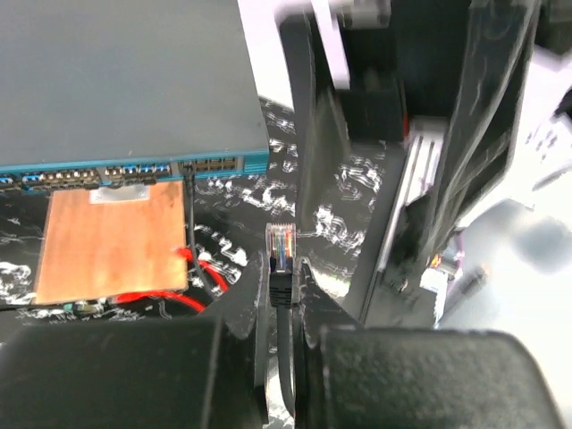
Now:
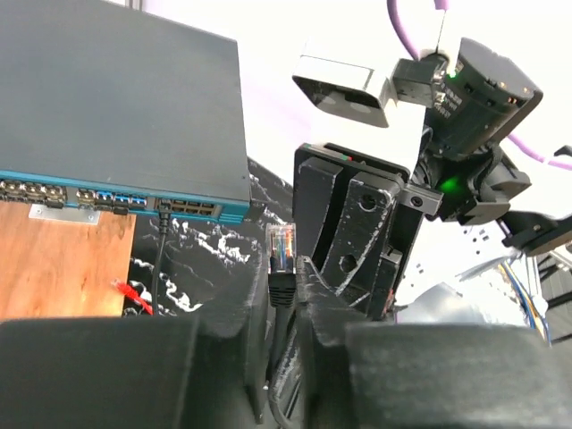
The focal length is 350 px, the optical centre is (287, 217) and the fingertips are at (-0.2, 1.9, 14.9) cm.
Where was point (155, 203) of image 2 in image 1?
[179, 167]
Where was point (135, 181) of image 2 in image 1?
[154, 150]
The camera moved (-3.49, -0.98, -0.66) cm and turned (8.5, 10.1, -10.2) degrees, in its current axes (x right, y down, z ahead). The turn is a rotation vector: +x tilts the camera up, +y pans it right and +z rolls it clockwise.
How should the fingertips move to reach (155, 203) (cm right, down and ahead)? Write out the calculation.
Match in image 1: (179, 167)
Lens distortion: small
Without the rotation = (179, 167) rotated by (-8.5, -10.1, 10.2) degrees = (116, 192)
Parallax in x = 116 - 155 = -39 px
Pixels from centre = 116 - 287 = -171 px
Depth = (focal length × move right - pixels from centre × move ahead) / parallax = (350 × (-3.49) - (-171) × (-0.66)) / (-39) = (-1221.5 - 112.86) / (-39) = -1334.36 / (-39) = 34.2 cm
Right of the camera = (x - centre x) × depth / focal length = (155 - 287) × 34.2 / 350 = -12.9 cm
Down from the camera = (y - centre y) × depth / focal length = (203 - 217) × 34.2 / 350 = -1.4 cm
Offset = (right, down, depth) - fingertips = (-12.9, -1.4, 34.2) - (-0.2, 1.9, 14.9) = (-12.7, -3.3, 19.3) cm
Between the fingers? no
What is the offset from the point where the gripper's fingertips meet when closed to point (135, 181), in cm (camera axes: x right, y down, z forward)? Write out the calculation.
Match in image 1: (154, 150)
Lens distortion: small
Without the rotation = (154, 150) rotated by (-8.5, -10.1, 10.2) degrees = (93, 170)
Parallax in x = 93 - 135 = -42 px
Pixels from centre = 93 - 287 = -194 px
Depth = (focal length × move right - pixels from centre × move ahead) / parallax = (350 × (-3.49) - (-194) × (-0.66)) / (-42) = (-1221.5 - 128.04) / (-42) = -1349.54 / (-42) = 32.1 cm
Right of the camera ≈ -14.1 cm
Down from the camera ≈ -3.3 cm
Offset = (right, down, depth) - fingertips = (-14.1, -3.3, 32.1) - (-0.2, 1.9, 14.9) = (-13.9, -5.2, 17.2) cm
Between the fingers? no
